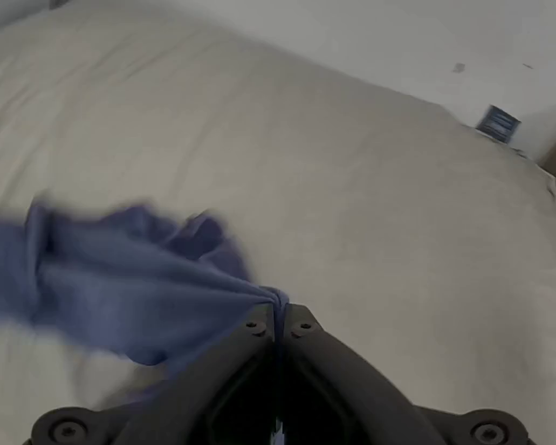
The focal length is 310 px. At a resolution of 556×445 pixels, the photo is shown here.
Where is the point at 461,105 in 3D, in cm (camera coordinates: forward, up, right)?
(98.0, 42.6, 71.6)

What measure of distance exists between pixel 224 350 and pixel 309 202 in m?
0.390

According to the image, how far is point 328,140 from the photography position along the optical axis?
584 mm

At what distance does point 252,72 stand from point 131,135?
0.390 metres

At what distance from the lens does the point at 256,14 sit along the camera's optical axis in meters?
0.868

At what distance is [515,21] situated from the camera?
2.271ft

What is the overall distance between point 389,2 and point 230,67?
58.7 centimetres

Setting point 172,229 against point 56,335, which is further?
point 172,229

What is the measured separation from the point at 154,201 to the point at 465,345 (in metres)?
0.482

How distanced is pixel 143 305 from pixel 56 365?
0.382 feet

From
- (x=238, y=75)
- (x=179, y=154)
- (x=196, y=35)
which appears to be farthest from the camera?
(x=196, y=35)

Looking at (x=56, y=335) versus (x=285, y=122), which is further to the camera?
(x=285, y=122)

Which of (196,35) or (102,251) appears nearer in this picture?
(102,251)

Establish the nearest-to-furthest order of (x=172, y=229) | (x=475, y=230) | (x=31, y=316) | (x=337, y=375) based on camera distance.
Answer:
(x=337, y=375)
(x=31, y=316)
(x=172, y=229)
(x=475, y=230)

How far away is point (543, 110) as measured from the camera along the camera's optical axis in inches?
35.50

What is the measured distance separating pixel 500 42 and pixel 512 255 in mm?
798

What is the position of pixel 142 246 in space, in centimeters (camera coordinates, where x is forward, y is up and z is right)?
(30.8, -2.9, -14.5)

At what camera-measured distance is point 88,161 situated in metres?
0.378

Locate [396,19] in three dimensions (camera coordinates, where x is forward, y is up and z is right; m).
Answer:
(0.803, 0.655, 0.398)

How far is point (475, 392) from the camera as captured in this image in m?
0.333

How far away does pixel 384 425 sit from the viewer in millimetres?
53

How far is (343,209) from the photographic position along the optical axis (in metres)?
0.472

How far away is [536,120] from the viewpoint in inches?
36.94
